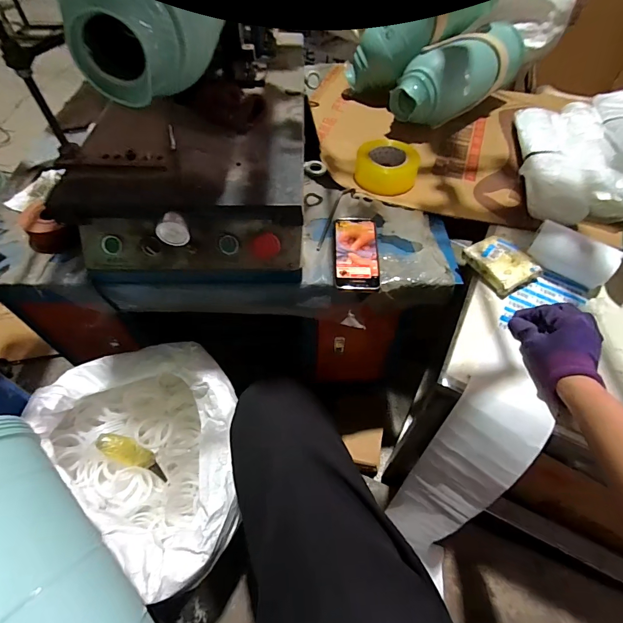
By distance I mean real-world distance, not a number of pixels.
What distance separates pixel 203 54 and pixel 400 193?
1.526 ft

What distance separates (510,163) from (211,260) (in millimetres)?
670

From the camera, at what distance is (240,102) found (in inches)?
24.23

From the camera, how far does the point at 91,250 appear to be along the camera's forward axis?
578 mm

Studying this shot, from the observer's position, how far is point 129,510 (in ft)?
1.997

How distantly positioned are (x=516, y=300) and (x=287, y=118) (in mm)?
482

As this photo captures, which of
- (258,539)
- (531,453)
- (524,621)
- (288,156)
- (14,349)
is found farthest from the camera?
(14,349)

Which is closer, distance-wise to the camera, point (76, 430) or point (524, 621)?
point (76, 430)

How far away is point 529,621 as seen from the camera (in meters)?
0.729

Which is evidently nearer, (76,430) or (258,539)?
(258,539)

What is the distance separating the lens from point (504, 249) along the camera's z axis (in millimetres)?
610

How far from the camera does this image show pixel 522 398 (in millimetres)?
490

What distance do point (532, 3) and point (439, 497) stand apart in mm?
1224

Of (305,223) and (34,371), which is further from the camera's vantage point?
(34,371)

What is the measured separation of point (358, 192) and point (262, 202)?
31.3 cm

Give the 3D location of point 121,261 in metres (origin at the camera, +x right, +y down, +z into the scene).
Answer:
(-0.304, -0.080, 0.590)

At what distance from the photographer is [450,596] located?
745 millimetres

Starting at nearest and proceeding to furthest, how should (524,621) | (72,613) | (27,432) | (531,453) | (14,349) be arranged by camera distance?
(72,613) < (27,432) < (531,453) < (524,621) < (14,349)

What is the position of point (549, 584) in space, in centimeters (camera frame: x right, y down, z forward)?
(51.2, 58.7, 79.4)

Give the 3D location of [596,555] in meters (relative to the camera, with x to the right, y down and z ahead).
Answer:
(0.575, 0.492, 0.744)

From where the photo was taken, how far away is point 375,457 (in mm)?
952

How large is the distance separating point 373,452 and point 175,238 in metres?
0.736

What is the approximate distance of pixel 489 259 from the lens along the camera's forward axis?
1.965 ft
